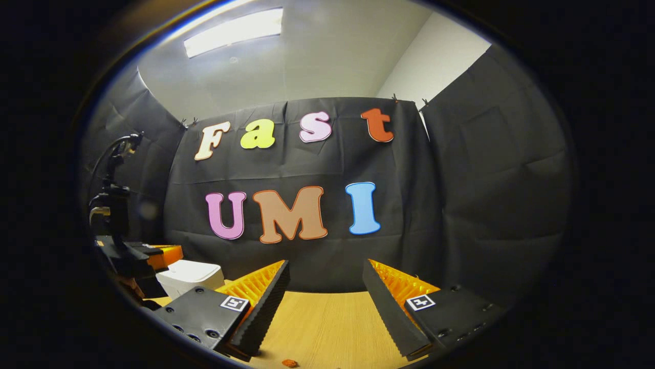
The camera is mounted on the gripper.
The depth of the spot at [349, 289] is 0.716 m.
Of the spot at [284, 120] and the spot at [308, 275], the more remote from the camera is the spot at [284, 120].
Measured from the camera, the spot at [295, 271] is 0.757 m away.
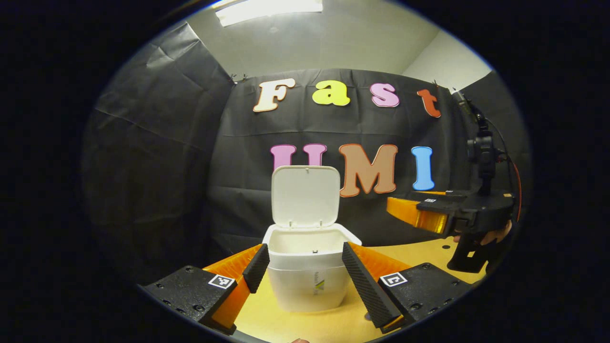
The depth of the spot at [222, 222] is 0.811 m.
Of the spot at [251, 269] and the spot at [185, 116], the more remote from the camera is the spot at [185, 116].
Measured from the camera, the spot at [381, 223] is 0.716 m away.
